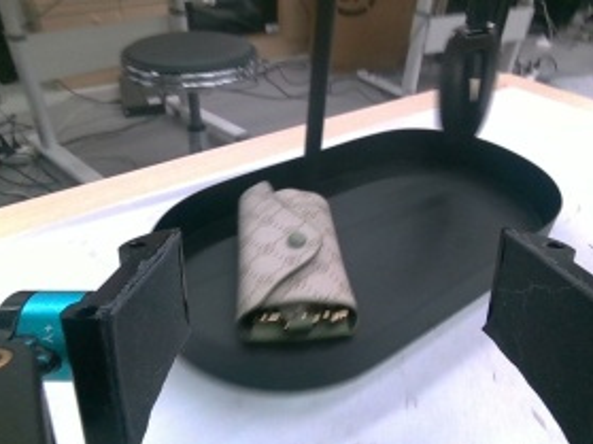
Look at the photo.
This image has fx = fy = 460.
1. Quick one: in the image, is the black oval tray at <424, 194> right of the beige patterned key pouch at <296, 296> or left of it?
right
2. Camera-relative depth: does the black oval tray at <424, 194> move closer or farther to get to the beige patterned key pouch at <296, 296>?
closer
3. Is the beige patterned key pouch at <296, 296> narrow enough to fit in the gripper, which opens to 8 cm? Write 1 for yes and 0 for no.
1
